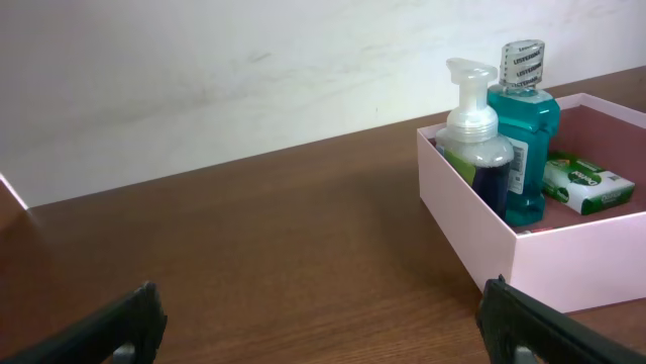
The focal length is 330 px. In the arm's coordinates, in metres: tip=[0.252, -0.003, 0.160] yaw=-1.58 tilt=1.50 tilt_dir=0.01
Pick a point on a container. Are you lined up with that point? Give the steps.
Container: at (474, 238)
Going straight down, the gripper lands: below the picture
Gap right in the picture: about 0.103 m
Gap up in the picture: about 0.144 m
Picture right, in the arm's axes = (cos(yaw), sin(yaw)) = (cos(-1.58), sin(-1.58)) = (-0.009, -1.000)
Picture up, in the arm's axes = (-sin(yaw), cos(yaw)) = (1.000, -0.009)
Move = gap right * picture right + gap up * picture up = 0.103 * (-0.009, -1.000) + 0.144 * (1.000, -0.009) = (0.143, -0.104) m
Target = tip + move = (0.252, -0.003) + (0.143, -0.104) = (0.395, -0.107) m
Length of the move = sqrt(0.143^2 + (-0.104)^2) = 0.177 m
Lined up (within 0.02 m)? 0.177 >= 0.02, so no
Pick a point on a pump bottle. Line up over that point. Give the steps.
Pump bottle: at (474, 142)
Going straight down, the gripper lands: below the picture
Gap right in the picture: about 0.122 m
Gap up in the picture: about 0.200 m
Picture right, in the arm's axes = (cos(yaw), sin(yaw)) = (cos(-1.58), sin(-1.58)) = (-0.009, -1.000)
Picture up, in the arm's axes = (-sin(yaw), cos(yaw)) = (1.000, -0.009)
Move = gap right * picture right + gap up * picture up = 0.122 * (-0.009, -1.000) + 0.200 * (1.000, -0.009) = (0.199, -0.124) m
Target = tip + move = (0.252, -0.003) + (0.199, -0.124) = (0.451, -0.127) m
Length of the move = sqrt(0.199^2 + (-0.124)^2) = 0.234 m
Lined up before moving (within 0.02 m)? 0.234 >= 0.02, so no
